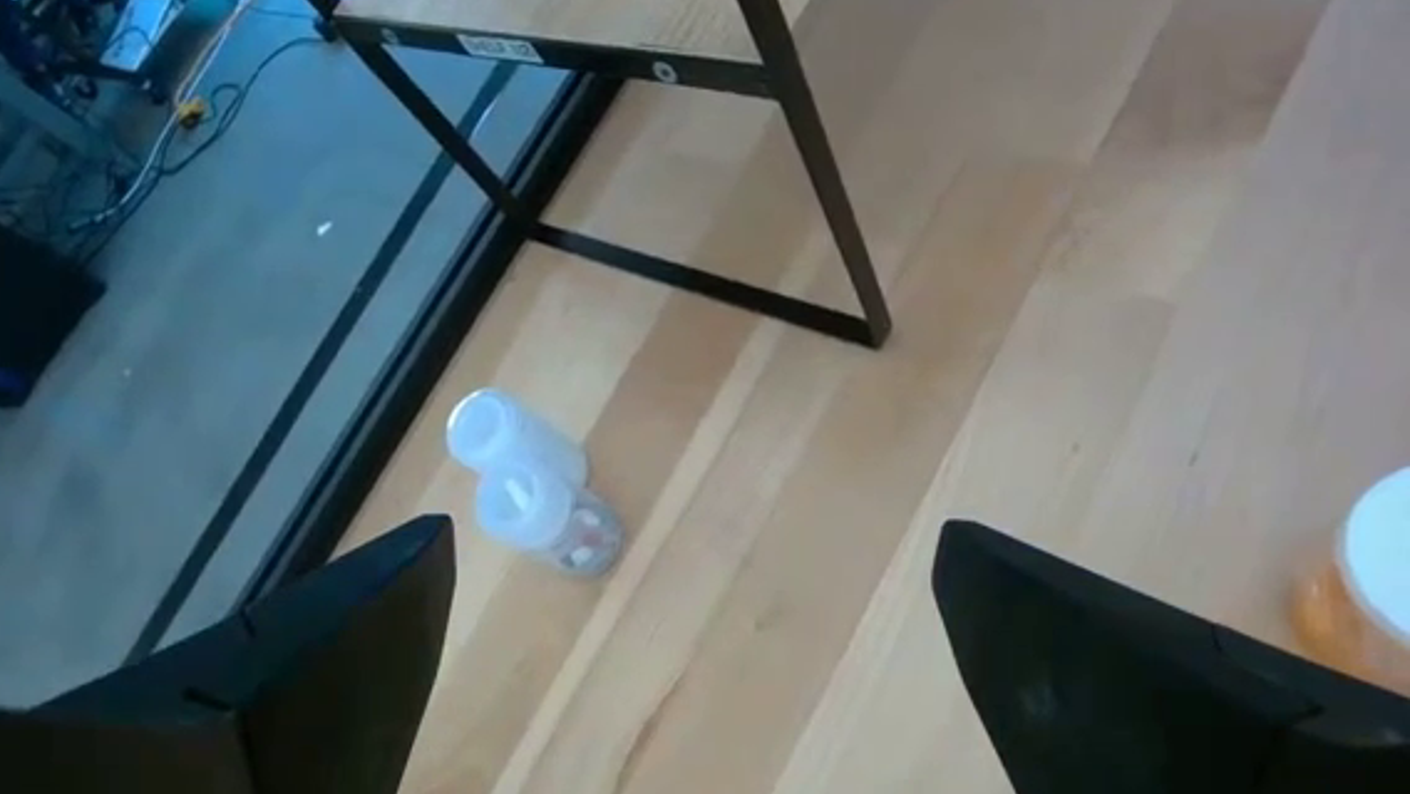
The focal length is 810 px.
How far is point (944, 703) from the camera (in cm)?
25.9
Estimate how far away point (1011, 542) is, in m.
0.094
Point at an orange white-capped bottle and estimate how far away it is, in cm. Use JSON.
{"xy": [1364, 651], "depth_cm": 21.2}
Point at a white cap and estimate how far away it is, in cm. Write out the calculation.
Pixel: (525, 499)
Edge pixels: (476, 490), (568, 520)
Size in pixels = sqrt((568 - 476)^2 + (520 - 490)^2) = 97 px
Actual size ≈ 3.6 cm
Distance from the camera = focal length * actual size / size in pixels = 810 * 3.6 / 97 = 30.1 cm
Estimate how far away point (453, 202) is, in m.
1.837
